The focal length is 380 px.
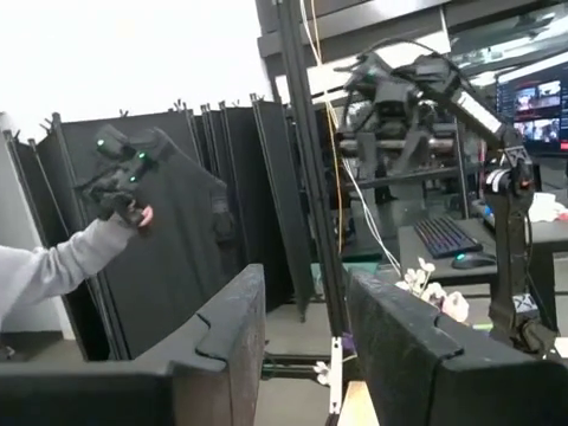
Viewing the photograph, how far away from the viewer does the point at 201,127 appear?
2.797 m

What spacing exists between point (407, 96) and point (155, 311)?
7.319 feet

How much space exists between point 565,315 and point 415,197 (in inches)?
55.62

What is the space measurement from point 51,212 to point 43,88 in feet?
2.715

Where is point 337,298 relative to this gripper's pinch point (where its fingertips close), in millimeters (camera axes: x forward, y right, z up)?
(711, 106, -164)

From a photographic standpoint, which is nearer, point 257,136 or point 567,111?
point 567,111

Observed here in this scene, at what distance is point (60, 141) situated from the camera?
6.736ft

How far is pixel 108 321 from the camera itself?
223.1cm

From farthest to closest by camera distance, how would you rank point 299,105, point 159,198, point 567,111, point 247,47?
1. point 247,47
2. point 159,198
3. point 567,111
4. point 299,105

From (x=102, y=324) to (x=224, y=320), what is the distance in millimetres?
2574

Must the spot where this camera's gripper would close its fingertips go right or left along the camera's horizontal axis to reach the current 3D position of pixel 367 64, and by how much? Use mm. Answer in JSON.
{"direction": "right", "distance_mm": 129}

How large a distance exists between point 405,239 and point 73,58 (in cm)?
231.3

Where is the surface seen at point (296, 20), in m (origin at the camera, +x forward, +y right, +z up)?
(0.745, 0.024, 0.374)

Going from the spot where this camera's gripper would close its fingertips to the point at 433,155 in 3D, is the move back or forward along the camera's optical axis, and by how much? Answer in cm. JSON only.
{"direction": "forward", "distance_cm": 47.3}

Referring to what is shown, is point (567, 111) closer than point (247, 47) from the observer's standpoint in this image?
Yes

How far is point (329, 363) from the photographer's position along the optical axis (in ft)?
2.963

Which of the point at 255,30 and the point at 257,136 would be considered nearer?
the point at 257,136

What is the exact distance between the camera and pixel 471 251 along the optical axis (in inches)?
50.37

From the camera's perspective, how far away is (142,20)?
8.690 ft

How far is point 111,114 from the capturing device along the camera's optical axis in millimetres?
2424

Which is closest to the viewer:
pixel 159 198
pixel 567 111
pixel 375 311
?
pixel 375 311

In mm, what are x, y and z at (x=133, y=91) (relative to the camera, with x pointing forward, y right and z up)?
(2577, -1026, 824)

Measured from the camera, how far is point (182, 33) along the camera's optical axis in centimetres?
287.1

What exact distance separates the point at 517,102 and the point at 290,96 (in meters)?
1.043

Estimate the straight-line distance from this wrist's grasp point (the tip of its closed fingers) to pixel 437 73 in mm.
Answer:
626

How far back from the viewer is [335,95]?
3.381 m

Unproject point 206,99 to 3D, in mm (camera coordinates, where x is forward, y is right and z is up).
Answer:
(2951, -599, 872)
